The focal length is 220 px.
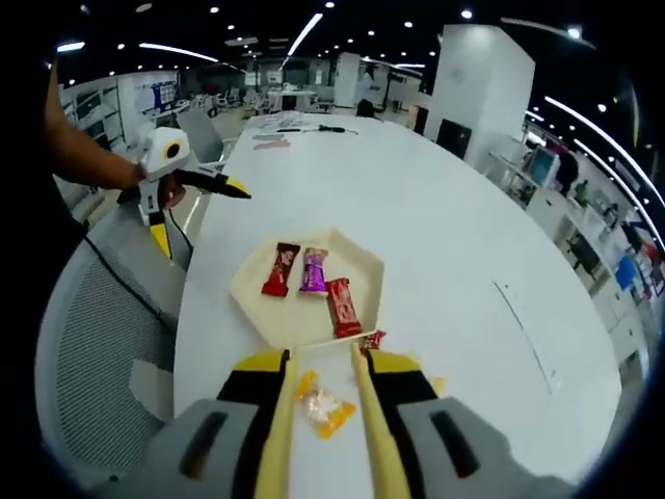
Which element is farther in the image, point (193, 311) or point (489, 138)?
point (489, 138)

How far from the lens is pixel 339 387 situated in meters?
0.220

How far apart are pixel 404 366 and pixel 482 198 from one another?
83.4cm

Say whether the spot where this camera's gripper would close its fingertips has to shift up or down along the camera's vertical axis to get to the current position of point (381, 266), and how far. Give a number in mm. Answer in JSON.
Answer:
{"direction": "up", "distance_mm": 39}

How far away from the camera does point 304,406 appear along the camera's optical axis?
19.5 centimetres

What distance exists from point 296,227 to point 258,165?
0.341 metres

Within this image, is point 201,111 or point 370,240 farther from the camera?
point 201,111

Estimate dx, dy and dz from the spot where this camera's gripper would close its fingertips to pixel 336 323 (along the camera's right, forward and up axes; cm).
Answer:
(-0.1, 14.1, -3.2)

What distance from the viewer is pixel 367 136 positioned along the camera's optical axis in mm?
1005

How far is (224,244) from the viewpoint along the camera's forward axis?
366 mm

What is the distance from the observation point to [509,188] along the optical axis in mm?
2233

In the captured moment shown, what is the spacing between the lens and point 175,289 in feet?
0.968

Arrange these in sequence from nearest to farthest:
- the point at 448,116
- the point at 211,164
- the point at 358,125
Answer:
the point at 211,164 → the point at 358,125 → the point at 448,116

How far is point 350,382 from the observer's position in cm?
22.6

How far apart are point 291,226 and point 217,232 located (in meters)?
0.148

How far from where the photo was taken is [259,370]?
79mm

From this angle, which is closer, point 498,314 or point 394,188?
point 498,314

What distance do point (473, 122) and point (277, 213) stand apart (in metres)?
2.795

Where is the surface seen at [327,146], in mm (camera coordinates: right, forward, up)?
(-2, 803, 440)

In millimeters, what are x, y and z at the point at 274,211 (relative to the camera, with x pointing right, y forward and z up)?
(-113, 447, 92)

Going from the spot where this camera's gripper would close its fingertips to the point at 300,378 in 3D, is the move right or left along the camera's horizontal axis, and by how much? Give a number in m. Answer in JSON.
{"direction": "left", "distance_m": 0.043}

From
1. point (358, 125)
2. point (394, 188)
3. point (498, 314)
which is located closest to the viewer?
point (498, 314)

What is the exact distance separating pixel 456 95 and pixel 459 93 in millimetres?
64

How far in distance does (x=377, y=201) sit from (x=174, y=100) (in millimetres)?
7336

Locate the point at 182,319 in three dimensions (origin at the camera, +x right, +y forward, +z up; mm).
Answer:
(-210, 254, -93)

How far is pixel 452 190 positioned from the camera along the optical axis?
64.4cm

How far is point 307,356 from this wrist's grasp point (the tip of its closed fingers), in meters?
0.141
